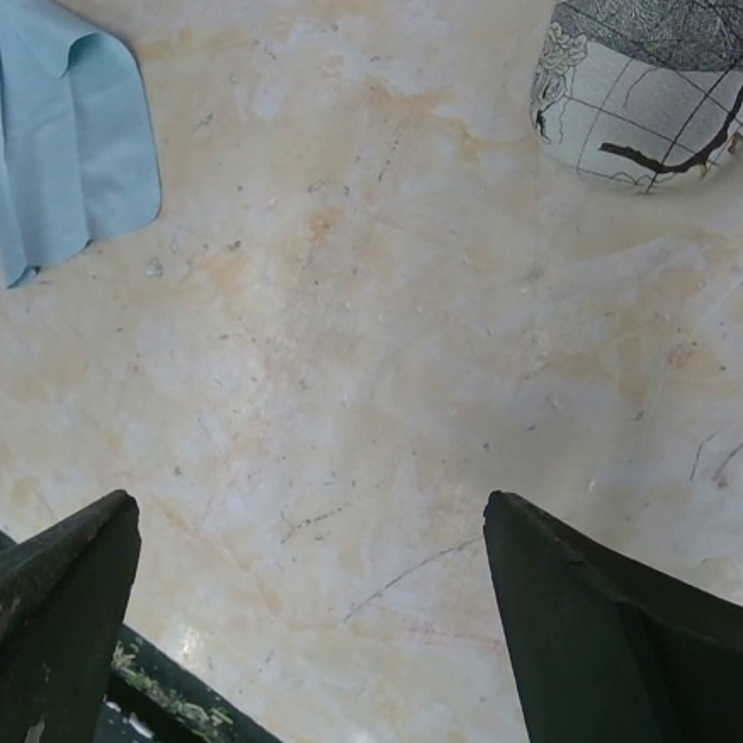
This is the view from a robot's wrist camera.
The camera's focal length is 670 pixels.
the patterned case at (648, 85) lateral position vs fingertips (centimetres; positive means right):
9
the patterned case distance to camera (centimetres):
17
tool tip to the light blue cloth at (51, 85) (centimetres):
27
